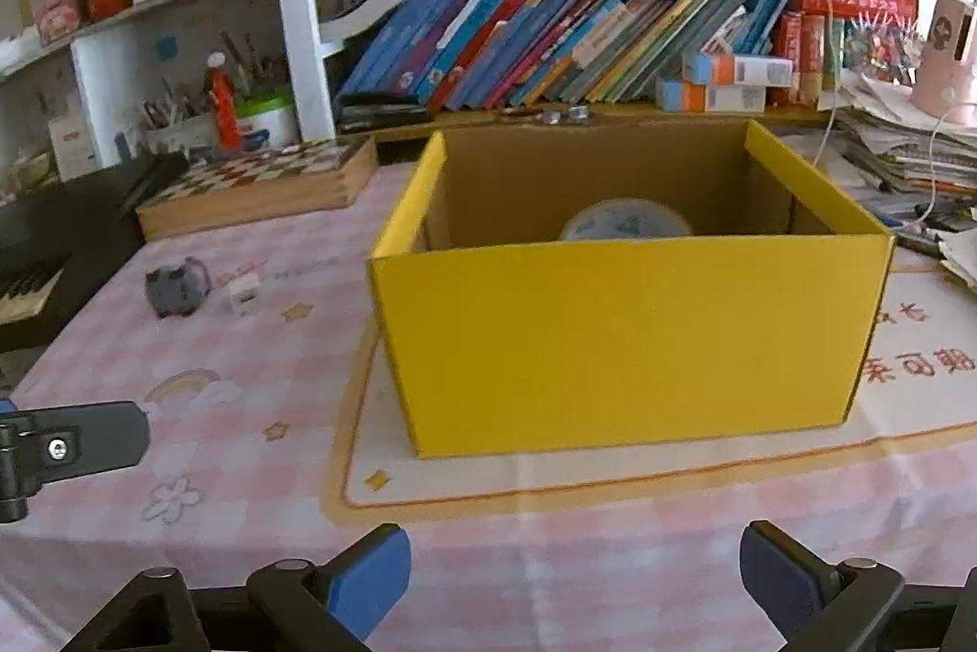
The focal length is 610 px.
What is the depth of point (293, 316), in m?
0.427
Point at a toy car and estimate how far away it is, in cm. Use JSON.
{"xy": [176, 290], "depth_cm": 42.8}
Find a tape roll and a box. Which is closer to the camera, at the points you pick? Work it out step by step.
Tape roll: at (625, 222), depth ≈ 41.3 cm
Box: at (633, 343), depth ≈ 27.1 cm
Compare the depths: 27.1 < 41.3
Closer: box
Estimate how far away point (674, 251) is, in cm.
24.3
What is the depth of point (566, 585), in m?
0.283
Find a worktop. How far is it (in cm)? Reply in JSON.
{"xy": [247, 393], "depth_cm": 35.5}
